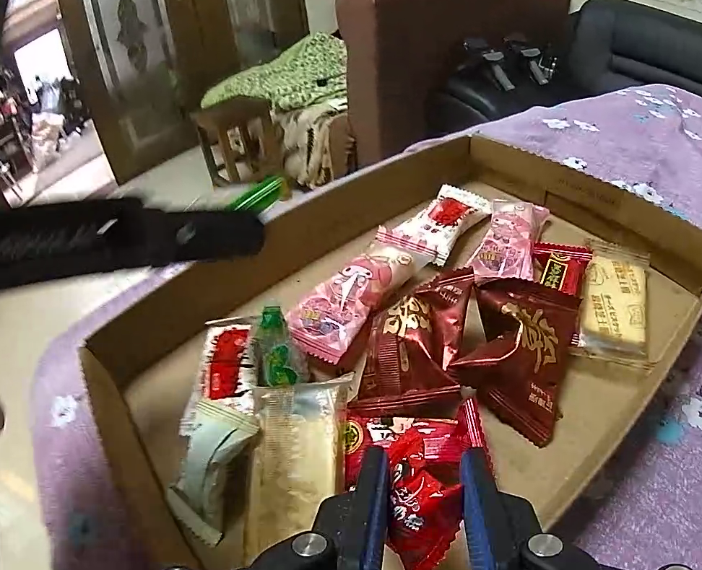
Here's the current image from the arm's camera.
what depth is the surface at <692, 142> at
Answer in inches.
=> Somewhere near 14.7 in.
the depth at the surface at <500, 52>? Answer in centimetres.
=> Depth: 120.4 cm.
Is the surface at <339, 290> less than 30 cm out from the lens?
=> Yes
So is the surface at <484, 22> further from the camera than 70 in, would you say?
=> No
